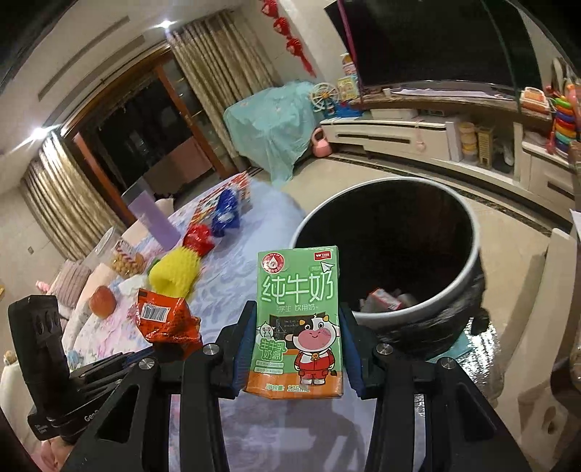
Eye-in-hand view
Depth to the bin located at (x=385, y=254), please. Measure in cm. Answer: It's 32.1 cm away.
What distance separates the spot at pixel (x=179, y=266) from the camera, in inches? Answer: It's roughly 12.0 in from the lens.
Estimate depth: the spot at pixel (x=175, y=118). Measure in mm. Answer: 2619 mm from the camera.
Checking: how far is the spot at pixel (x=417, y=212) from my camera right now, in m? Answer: I'd say 0.260 m.
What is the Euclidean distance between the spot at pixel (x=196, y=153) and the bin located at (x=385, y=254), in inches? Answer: Estimated: 144.2 in.
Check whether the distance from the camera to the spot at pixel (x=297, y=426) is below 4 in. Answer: no
